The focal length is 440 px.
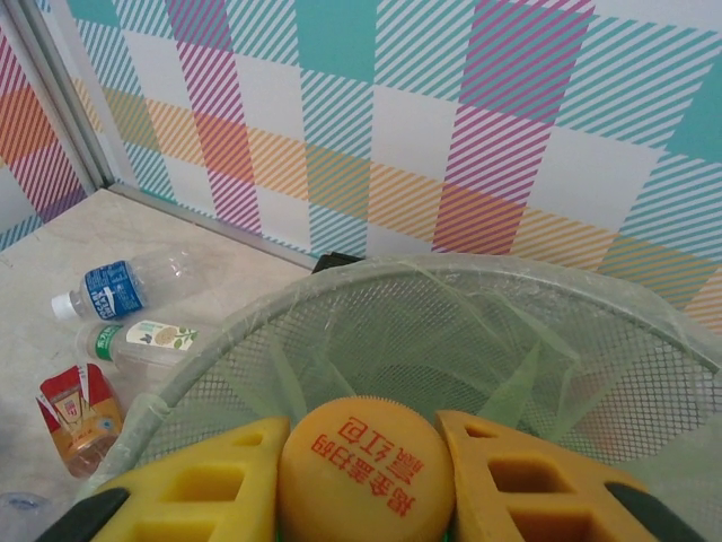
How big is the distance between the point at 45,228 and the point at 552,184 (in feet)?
2.303

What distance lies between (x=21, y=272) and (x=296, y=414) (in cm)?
56.5

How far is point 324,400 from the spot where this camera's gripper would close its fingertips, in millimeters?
165

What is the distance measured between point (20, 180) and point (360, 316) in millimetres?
708

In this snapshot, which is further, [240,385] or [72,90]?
[72,90]

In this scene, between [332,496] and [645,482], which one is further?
[645,482]

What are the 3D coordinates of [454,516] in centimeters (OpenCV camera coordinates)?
(1.6, 3.9, 7.0)

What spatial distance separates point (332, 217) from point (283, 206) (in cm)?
7.8

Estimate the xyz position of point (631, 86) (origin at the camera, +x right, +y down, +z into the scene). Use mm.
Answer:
(213, -144, 340)

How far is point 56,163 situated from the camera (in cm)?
72.0

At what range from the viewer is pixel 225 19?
0.471m

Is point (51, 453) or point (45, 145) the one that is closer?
point (51, 453)

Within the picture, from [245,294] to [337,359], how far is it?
0.365 meters

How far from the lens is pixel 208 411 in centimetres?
18.4

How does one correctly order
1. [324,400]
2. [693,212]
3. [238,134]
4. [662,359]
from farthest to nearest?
[238,134], [693,212], [324,400], [662,359]

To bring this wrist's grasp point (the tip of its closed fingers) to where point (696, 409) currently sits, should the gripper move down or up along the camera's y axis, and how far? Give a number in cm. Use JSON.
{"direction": "down", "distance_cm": 2.2}

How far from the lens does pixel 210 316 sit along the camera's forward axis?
1.812 ft

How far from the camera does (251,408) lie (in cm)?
20.6

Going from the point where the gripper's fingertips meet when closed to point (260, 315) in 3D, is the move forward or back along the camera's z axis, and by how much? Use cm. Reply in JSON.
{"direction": "forward", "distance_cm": 10.4}

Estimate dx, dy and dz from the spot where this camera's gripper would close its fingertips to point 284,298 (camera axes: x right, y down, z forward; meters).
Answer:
(-0.034, -0.023, 0.110)

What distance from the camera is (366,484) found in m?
0.067

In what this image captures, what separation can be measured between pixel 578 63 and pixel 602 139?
68 mm

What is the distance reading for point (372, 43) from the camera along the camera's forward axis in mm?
414

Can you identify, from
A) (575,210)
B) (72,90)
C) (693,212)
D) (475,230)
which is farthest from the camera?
(72,90)

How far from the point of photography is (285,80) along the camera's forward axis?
1.596 ft

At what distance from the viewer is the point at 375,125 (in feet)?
1.541

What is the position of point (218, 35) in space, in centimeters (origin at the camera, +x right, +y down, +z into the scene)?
(-15.3, -26.3, 48.9)
